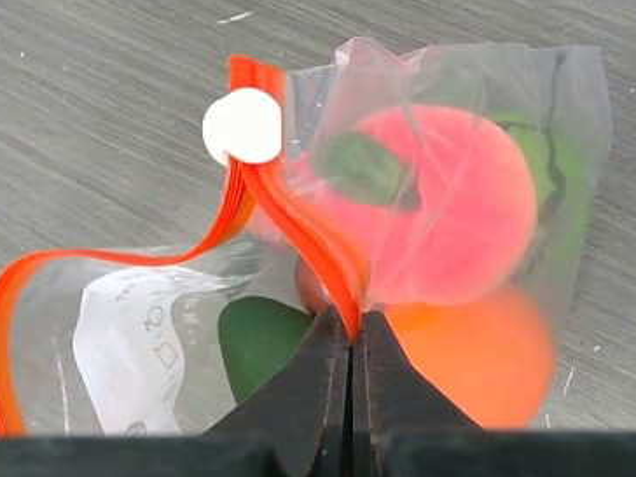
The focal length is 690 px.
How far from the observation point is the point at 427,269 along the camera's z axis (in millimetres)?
249

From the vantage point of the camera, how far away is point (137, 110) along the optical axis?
0.473 m

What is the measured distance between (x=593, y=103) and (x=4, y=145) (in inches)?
15.64

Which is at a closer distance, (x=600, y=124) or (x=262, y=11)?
(x=600, y=124)

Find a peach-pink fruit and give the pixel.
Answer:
[441, 203]

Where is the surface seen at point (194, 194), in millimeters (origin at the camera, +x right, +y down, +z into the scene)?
(-80, -29, 458)

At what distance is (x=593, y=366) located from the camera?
0.387m

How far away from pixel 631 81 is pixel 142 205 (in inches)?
12.54

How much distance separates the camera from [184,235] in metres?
0.458

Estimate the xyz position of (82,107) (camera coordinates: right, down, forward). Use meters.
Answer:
(-0.162, -0.090, 0.484)

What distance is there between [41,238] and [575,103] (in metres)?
0.363

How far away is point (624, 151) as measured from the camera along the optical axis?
1.283 ft

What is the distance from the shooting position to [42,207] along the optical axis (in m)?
0.486

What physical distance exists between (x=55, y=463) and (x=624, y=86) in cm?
42.0

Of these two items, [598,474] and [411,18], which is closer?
[598,474]

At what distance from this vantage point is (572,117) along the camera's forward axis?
397mm

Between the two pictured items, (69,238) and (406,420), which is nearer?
(406,420)

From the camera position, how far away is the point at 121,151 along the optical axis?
47.4 cm
